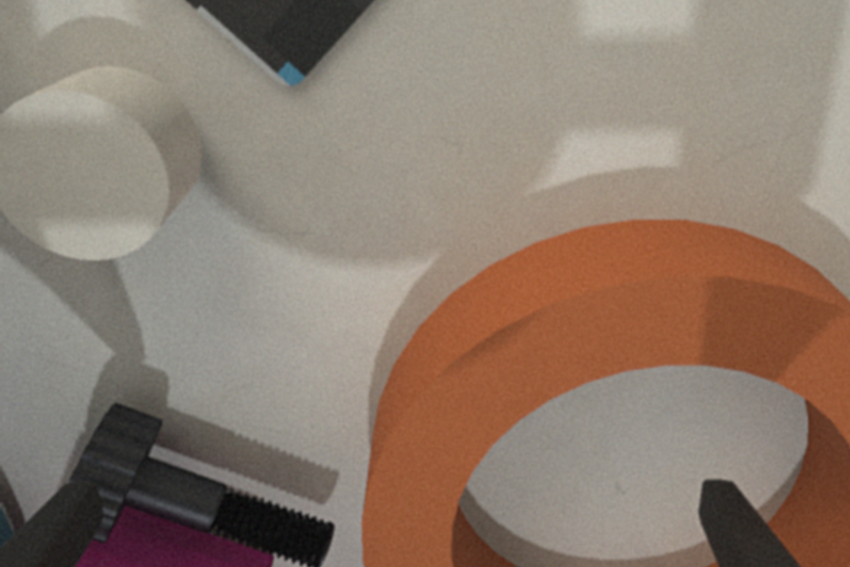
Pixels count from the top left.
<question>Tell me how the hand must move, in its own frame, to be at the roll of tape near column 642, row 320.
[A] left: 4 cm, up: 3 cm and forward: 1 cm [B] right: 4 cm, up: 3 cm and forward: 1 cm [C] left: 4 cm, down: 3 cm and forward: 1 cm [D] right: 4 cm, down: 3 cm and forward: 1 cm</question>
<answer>B</answer>
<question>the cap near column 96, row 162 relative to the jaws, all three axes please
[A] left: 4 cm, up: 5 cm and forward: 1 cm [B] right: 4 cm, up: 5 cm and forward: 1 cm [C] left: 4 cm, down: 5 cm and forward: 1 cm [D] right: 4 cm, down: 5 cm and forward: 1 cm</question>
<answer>A</answer>
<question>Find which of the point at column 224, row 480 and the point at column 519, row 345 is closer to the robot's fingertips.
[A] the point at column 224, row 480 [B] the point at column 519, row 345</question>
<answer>B</answer>
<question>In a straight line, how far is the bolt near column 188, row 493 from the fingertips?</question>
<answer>5 cm</answer>
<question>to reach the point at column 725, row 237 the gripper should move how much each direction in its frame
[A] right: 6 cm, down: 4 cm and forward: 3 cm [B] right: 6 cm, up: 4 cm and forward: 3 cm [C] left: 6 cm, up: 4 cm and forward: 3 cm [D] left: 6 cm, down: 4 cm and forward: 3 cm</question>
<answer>B</answer>
